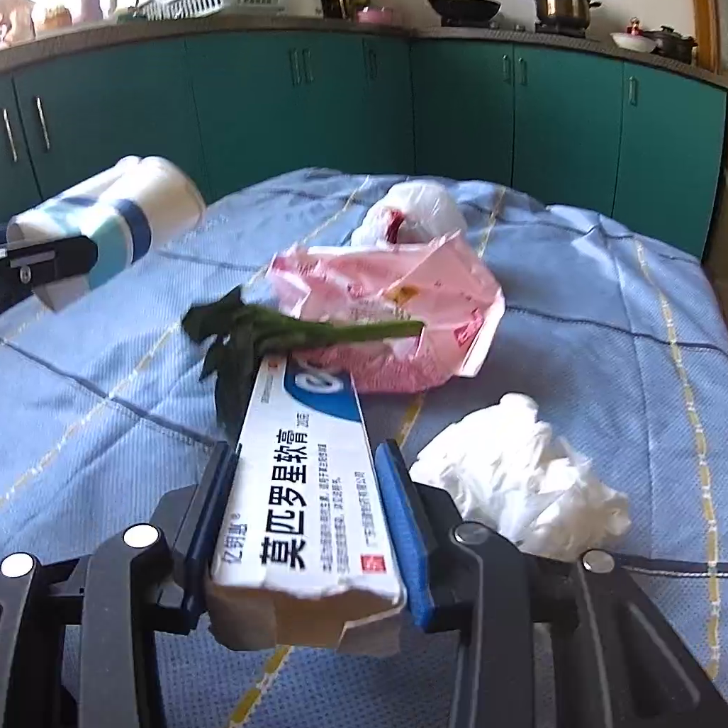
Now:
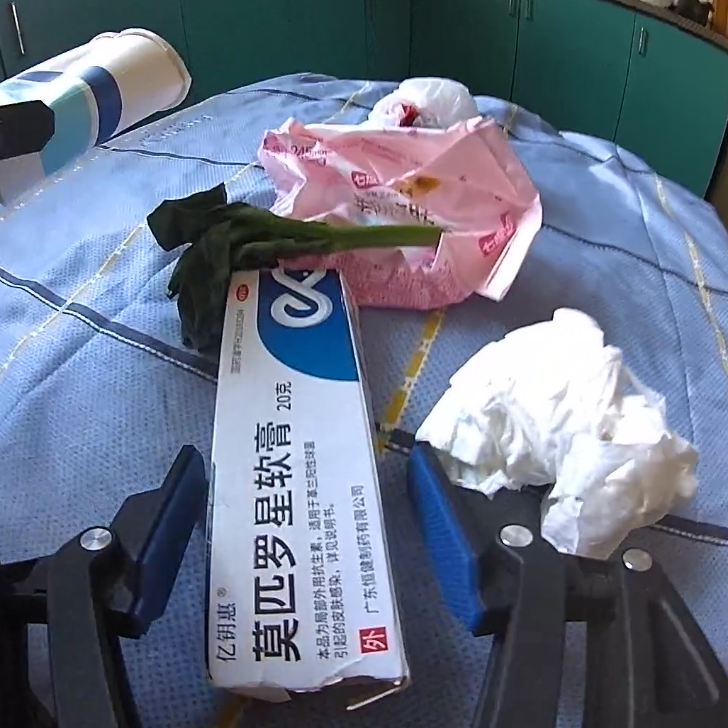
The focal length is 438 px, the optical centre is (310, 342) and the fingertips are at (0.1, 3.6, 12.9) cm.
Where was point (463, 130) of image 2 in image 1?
[435, 245]
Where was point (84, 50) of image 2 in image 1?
[113, 175]
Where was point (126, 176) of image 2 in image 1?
[153, 278]
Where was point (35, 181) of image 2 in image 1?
[81, 295]
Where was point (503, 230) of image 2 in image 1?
[474, 322]
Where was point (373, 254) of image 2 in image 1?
[367, 347]
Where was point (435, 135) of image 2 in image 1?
[414, 252]
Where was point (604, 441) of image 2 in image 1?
[531, 494]
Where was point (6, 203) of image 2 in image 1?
[56, 311]
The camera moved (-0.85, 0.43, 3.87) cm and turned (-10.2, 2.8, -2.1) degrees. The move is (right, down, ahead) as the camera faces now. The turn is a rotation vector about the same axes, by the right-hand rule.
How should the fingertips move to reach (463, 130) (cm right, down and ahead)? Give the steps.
In image 1: (435, 245)
Lens distortion: too large to triangulate
Depth ≈ 15.3 cm
Right of the camera ≈ 6.1 cm
Down from the camera ≈ -8.5 cm
Offset = (right, down, depth) − fingertips = (6.1, -8.5, 15.3) − (0.1, 3.6, 12.9) = (6.0, -12.1, 2.4) cm
Is that point where the fingertips would close? no
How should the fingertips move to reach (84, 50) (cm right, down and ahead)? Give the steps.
In image 1: (113, 175)
Lens distortion: too large to triangulate
Depth ≈ 14.4 cm
Right of the camera ≈ -10.2 cm
Down from the camera ≈ -13.1 cm
Offset = (right, down, depth) − fingertips = (-10.2, -13.1, 14.4) − (0.1, 3.6, 12.9) = (-10.3, -16.7, 1.5) cm
Is that point where the fingertips would close? no
